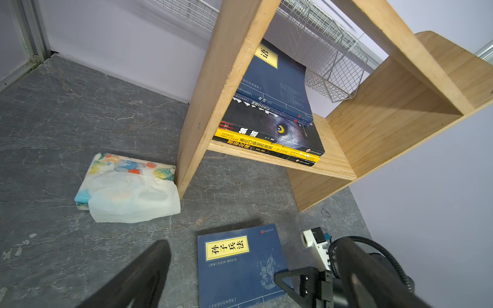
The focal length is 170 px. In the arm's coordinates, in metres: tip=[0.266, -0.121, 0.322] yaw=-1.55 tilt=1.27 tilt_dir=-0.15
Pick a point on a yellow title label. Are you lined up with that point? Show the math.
Yellow title label: at (227, 248)
Going straight down, the gripper lands at: (156, 305)
Offset right in the picture: about 0.110 m
Offset up in the picture: about 0.089 m
Picture right, in the arm's axes = (cos(yaw), sin(yaw)) = (cos(-1.55), sin(-1.55)) = (0.021, -1.000)
Picture up, in the arm's axes = (-sin(yaw), cos(yaw)) = (1.000, 0.021)
Move = offset right * picture right + offset up * picture up = 0.110 * (0.021, -1.000) + 0.089 * (1.000, 0.021) = (0.091, -0.108) m
Target = tip + move = (0.266, -0.121) + (0.091, -0.108) = (0.357, -0.229) m
Distance to move = sqrt(0.091^2 + (-0.108)^2) = 0.141 m
Lined up (within 0.02 m)? 0.141 >= 0.02, so no
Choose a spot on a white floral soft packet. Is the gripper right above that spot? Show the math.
White floral soft packet: at (125, 189)
Going straight down, the gripper lands at: (156, 305)
Offset right in the picture: about -0.107 m
Offset up in the picture: about 0.137 m
Picture right, in the arm's axes = (cos(yaw), sin(yaw)) = (cos(-1.55), sin(-1.55)) = (0.021, -1.000)
Picture up, in the arm's axes = (-sin(yaw), cos(yaw)) = (1.000, 0.021)
Move = offset right * picture right + offset up * picture up = -0.107 * (0.021, -1.000) + 0.137 * (1.000, 0.021) = (0.135, 0.110) m
Target = tip + move = (0.266, -0.121) + (0.135, 0.110) = (0.401, -0.011) m
Distance to move = sqrt(0.135^2 + 0.110^2) = 0.174 m
Lined up (within 0.02 m)? 0.174 >= 0.02, so no
